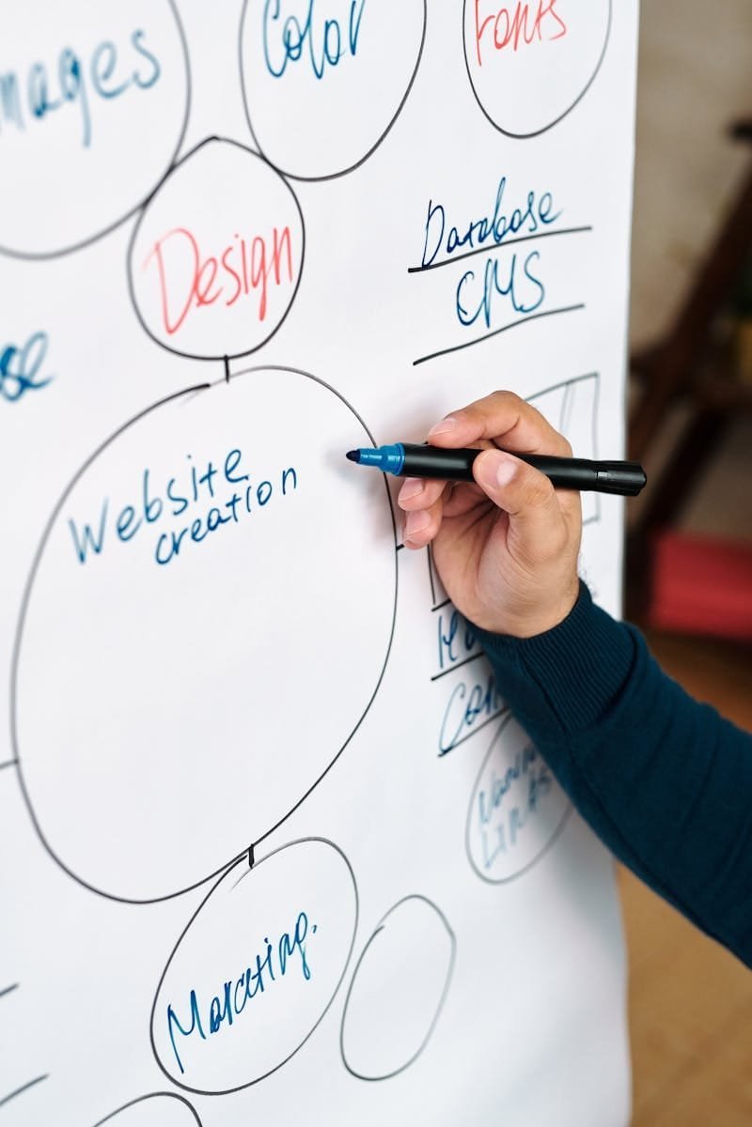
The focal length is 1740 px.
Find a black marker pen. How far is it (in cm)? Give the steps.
Position in the image: (465, 457)
Edges: (346, 455), (646, 478)
Apparent size = √((646 - 346)² + (478 - 455)²) = 301 px
True size ≈ 13.3 cm
Distance from the camera = focal length · true size / apparent size = 1740 · 13.3 / 301 = 76.9 cm
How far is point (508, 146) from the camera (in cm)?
77.0
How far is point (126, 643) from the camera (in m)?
0.65
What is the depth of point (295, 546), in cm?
70.6
